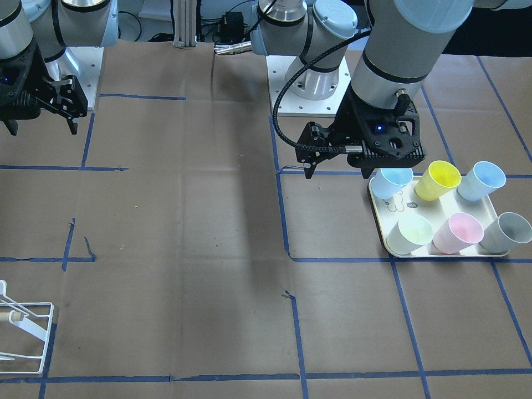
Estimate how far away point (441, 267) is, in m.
0.87
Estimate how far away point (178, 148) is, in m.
1.00
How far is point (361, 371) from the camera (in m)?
0.76
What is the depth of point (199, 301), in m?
0.81
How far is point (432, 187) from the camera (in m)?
0.91
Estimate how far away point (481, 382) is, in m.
0.76
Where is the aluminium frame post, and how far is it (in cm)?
(184, 10), 109.0 cm
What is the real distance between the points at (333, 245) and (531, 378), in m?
0.45
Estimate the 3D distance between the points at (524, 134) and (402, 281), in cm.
63.5
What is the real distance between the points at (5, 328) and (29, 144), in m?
0.46
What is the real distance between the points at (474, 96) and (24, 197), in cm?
128.9
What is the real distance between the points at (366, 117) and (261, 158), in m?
0.55
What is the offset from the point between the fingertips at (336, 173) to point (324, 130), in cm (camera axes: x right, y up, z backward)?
-4.4, 5.1, 8.8
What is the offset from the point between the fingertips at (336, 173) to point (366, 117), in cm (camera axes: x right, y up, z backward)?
-1.8, 5.2, 16.5
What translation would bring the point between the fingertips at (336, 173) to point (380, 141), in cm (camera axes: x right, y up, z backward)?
-0.8, 2.2, 18.1
